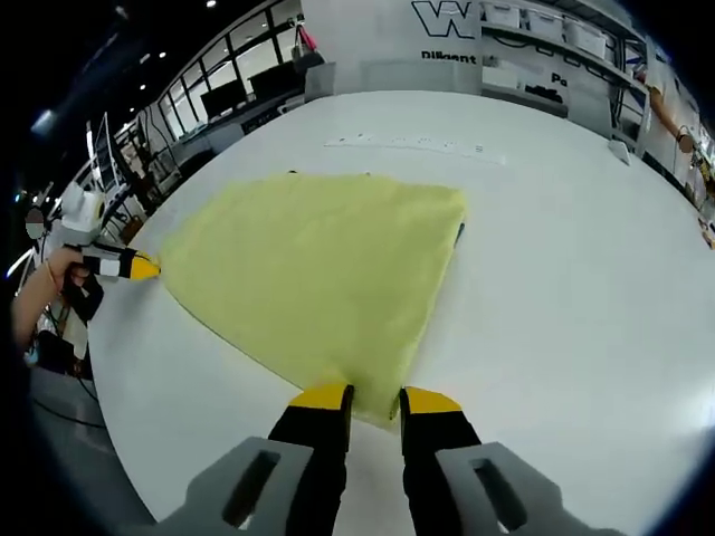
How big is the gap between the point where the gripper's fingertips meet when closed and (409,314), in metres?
0.039

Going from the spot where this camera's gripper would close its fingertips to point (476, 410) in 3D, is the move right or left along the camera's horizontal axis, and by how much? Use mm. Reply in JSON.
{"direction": "right", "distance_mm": 47}

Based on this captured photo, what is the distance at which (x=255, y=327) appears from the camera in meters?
0.159

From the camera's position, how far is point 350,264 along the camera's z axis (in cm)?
17.6

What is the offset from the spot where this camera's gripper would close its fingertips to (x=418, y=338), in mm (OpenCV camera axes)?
(16, -21, 4)

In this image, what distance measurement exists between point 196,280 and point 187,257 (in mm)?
60

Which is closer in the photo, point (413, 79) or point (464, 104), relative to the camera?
point (464, 104)

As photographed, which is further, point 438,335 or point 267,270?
point 267,270

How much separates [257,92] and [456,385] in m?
3.971

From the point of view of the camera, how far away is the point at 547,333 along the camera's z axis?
123 mm

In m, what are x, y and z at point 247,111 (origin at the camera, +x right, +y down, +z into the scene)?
(-1.081, -1.480, 1.453)

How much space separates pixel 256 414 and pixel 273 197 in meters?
0.245

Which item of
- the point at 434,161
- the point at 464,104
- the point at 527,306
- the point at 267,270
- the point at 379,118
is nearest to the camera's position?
the point at 527,306

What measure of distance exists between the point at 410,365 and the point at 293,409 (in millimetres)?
73

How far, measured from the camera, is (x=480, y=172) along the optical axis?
0.243 m

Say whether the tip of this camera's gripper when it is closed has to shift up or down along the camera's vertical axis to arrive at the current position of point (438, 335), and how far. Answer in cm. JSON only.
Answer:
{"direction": "up", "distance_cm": 2.1}

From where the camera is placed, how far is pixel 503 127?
351 millimetres

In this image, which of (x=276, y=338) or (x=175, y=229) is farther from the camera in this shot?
(x=175, y=229)

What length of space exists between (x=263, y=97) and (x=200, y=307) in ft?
9.624

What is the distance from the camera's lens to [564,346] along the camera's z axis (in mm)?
114

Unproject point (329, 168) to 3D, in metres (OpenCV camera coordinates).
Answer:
(-0.058, -0.154, 0.294)

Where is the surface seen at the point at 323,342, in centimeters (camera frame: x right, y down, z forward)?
(-3.0, 4.0, 14.4)

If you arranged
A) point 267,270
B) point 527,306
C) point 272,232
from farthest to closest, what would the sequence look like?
point 272,232
point 267,270
point 527,306

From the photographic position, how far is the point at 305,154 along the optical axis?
0.347 meters

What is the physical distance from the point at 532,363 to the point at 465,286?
7.2 cm

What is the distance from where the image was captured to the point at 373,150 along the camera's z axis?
312 millimetres

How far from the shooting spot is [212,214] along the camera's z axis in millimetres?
276
